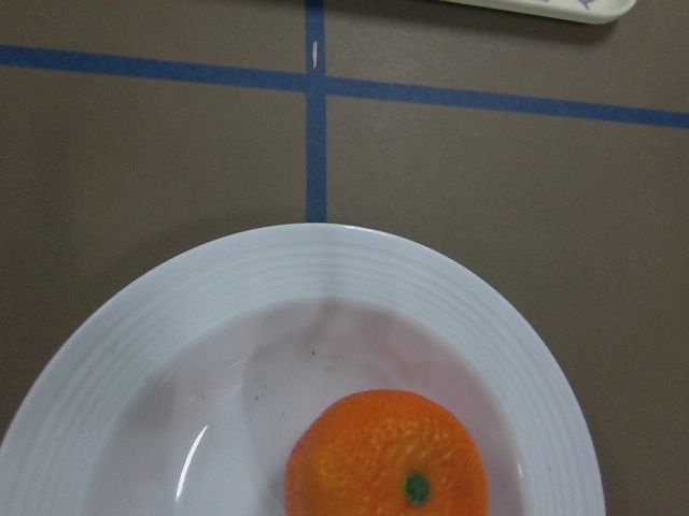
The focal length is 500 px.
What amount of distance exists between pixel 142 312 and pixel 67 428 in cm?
4.9

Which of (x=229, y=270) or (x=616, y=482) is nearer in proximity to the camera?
(x=229, y=270)

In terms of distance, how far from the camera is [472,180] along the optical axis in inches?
11.03

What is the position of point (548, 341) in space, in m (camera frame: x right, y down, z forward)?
(0.108, 0.043, 0.267)

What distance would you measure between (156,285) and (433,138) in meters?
0.17

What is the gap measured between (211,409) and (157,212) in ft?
0.32

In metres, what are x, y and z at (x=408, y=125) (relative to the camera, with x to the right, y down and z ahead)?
(0.035, -0.076, 0.279)

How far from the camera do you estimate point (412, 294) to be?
0.22 metres

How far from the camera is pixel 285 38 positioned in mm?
270

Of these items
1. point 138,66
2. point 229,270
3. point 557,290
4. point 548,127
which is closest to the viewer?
point 229,270

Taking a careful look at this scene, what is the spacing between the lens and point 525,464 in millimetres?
208

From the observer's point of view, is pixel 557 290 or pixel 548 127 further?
pixel 548 127

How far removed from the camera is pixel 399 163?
10.76 inches

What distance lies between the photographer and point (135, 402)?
0.628 ft

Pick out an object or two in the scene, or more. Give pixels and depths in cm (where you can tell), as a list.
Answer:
- orange (388, 457)
- round plate (324, 270): 21.2 cm

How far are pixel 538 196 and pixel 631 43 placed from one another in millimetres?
130

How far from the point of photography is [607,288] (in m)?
0.28

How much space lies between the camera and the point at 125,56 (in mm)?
251
